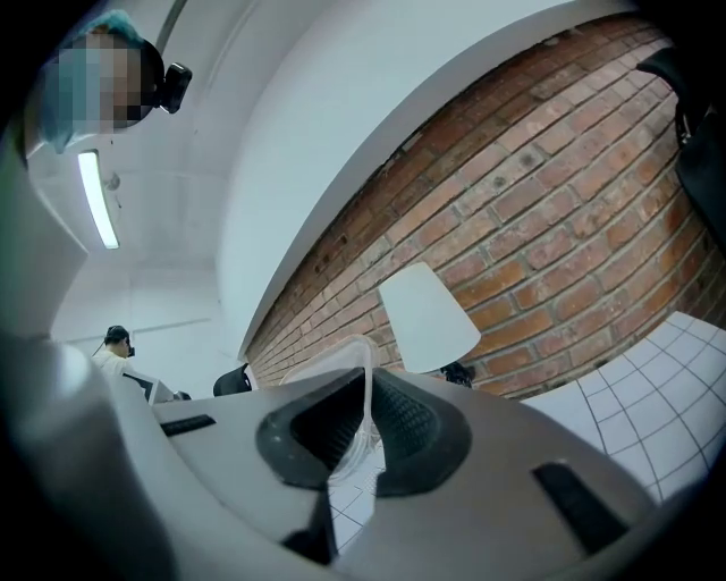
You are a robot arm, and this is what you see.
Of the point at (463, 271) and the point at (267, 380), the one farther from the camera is the point at (267, 380).
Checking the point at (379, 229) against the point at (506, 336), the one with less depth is the point at (506, 336).
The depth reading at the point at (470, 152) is 31 cm.
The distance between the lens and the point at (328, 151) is 39 cm.
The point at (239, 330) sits 137 cm from the camera.
